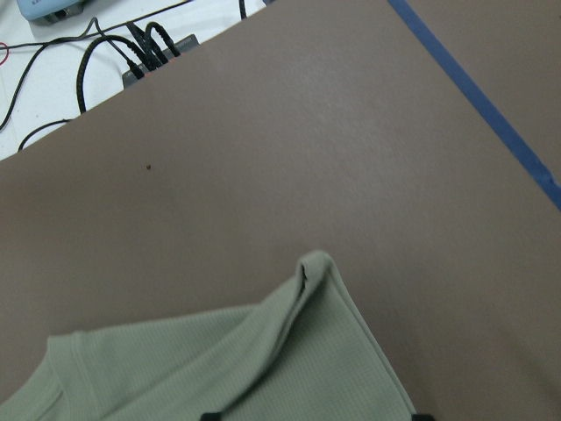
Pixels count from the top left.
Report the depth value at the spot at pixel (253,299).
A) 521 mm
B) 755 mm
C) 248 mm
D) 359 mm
C
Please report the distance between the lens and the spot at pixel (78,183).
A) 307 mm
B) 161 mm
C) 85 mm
A
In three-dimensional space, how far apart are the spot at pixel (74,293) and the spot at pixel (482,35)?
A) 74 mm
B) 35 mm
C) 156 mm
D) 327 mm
D
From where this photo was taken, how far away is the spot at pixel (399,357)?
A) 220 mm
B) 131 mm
A
